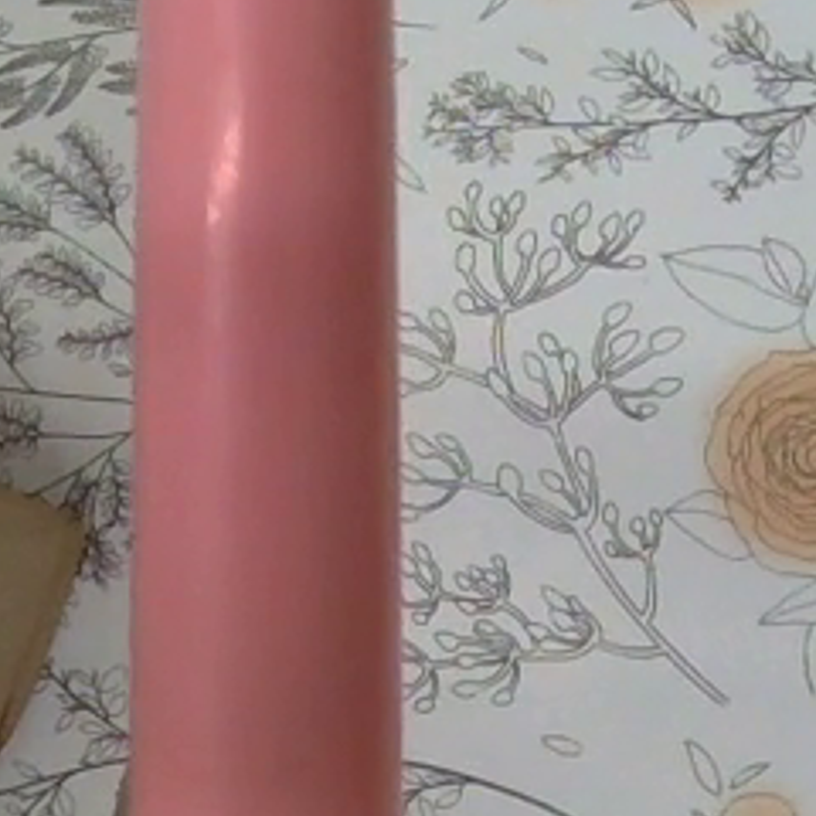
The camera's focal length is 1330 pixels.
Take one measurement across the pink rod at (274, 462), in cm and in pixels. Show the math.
Real size ≈ 1.3 cm
Opposite edges: (137, 460), (395, 464)
Size in the image = √((395 − 137)² + (464 − 460)²) = 258 px
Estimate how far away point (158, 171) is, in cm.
6.6
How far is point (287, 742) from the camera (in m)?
0.061
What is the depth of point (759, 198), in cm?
24.0
